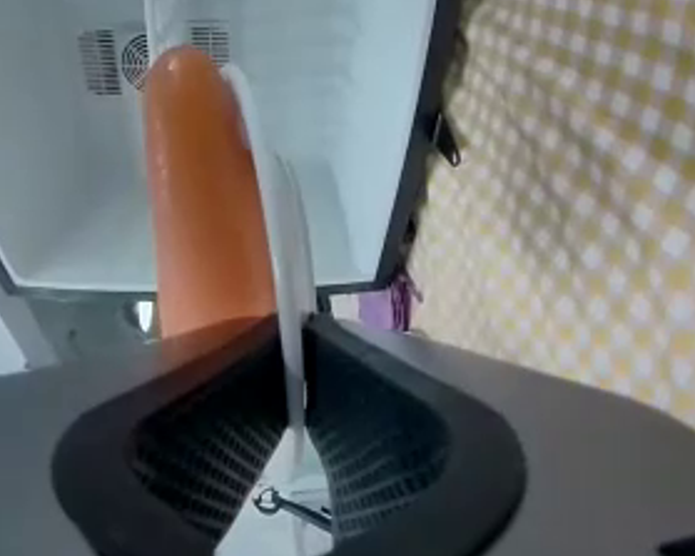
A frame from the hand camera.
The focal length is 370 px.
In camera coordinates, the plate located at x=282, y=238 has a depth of 0.108 meters.
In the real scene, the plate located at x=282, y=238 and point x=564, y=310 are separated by 0.187 meters, point to point.
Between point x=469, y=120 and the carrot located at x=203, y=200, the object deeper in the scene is point x=469, y=120.
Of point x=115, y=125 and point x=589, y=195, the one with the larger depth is point x=115, y=125.
